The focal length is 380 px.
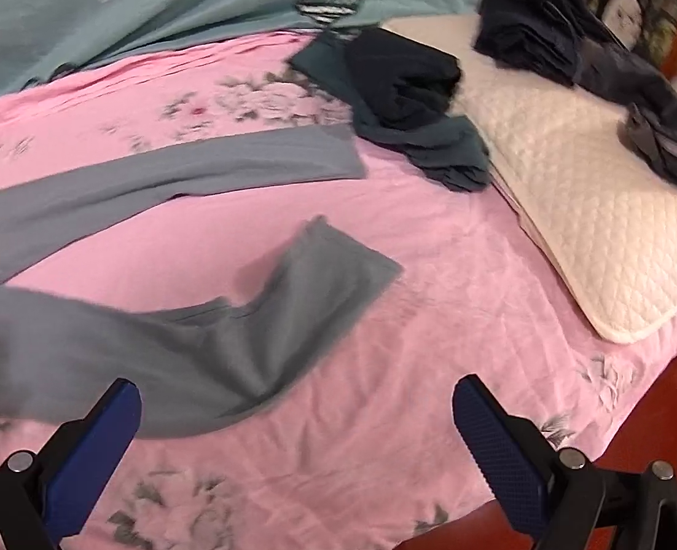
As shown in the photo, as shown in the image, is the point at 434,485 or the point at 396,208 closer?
the point at 434,485

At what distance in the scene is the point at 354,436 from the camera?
10.61 inches

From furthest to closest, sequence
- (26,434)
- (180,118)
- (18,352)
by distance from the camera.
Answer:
1. (180,118)
2. (18,352)
3. (26,434)

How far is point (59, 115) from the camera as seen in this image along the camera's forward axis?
0.464 meters

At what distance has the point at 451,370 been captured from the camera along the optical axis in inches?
12.24

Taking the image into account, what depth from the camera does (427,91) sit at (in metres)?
0.455

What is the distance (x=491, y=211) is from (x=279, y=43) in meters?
0.472

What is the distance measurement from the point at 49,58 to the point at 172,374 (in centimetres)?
65.3

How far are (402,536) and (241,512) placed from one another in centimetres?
11.7

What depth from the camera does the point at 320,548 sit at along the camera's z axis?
21.0cm

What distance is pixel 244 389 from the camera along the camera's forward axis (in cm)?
28.0

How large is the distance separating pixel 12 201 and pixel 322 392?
0.475 m

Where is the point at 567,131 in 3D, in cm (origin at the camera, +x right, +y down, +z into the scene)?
(31.9, -19.3, 42.5)

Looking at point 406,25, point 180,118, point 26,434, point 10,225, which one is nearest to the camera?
point 26,434

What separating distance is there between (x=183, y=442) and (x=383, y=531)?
0.537ft

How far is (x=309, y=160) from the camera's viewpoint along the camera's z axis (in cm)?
45.0

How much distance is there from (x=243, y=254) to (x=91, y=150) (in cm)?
30.1

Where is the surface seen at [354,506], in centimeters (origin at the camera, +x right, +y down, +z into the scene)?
(1.5, 16.2, 23.0)

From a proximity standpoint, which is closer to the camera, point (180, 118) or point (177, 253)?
point (177, 253)

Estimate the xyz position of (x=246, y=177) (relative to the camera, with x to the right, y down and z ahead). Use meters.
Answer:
(-0.106, -0.115, 0.425)

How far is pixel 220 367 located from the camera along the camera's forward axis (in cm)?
28.3

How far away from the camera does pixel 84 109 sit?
1.552 ft
